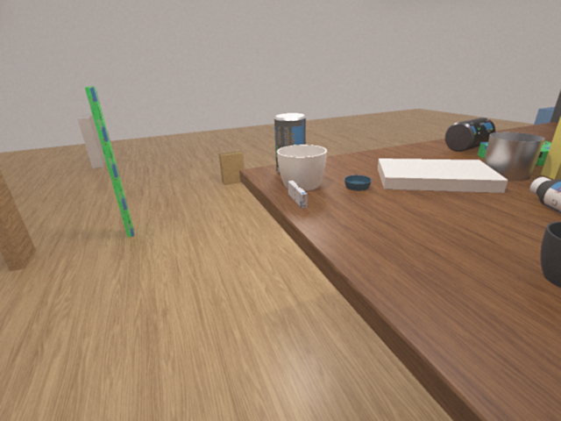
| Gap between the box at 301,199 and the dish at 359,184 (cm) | 10.0 |
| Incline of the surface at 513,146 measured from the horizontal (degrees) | 89 |
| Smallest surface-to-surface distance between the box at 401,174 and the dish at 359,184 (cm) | 2.3 |
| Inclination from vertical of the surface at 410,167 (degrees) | 90 |
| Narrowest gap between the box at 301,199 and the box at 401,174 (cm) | 16.5 |
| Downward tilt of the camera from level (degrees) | 25 |
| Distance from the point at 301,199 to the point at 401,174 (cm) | 20.8 |
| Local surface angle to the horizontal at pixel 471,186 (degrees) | 90 |
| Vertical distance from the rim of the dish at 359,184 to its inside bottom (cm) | 1.2 |
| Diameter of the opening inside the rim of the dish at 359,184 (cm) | 4.8 |
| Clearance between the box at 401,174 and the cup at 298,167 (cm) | 11.2 |
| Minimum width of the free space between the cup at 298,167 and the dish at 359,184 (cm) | 4.1 |
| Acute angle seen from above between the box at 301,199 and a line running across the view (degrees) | 72 |
